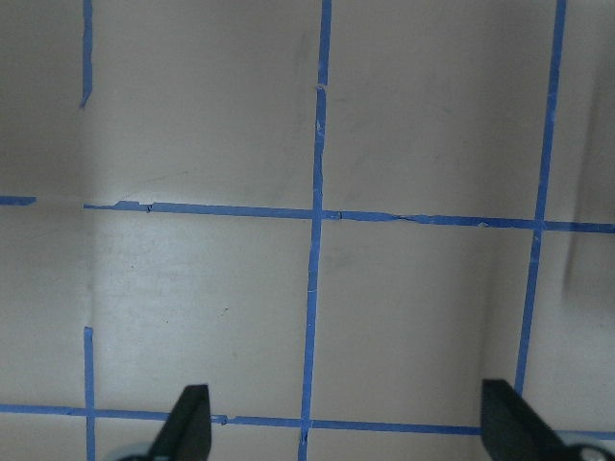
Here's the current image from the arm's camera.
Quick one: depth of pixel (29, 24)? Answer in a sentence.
Looking through the camera, pixel (29, 24) is about 454 millimetres away.
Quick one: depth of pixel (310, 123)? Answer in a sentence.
Looking through the camera, pixel (310, 123) is about 464 millimetres away.
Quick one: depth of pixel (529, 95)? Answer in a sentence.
Looking through the camera, pixel (529, 95) is about 458 millimetres away.
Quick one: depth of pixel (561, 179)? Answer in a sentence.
Looking through the camera, pixel (561, 179) is about 469 millimetres away.
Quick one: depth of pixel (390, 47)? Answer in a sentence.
Looking through the camera, pixel (390, 47) is about 453 millimetres away.
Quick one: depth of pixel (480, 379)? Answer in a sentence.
Looking through the camera, pixel (480, 379) is about 499 millimetres away.
